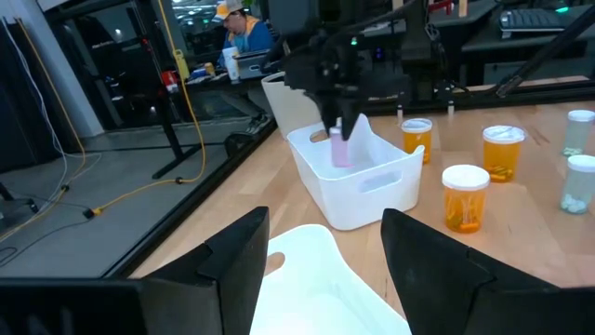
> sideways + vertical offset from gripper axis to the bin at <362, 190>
Right: 6.1 cm, down: 8.6 cm.
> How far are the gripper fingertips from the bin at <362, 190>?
25.0 cm.
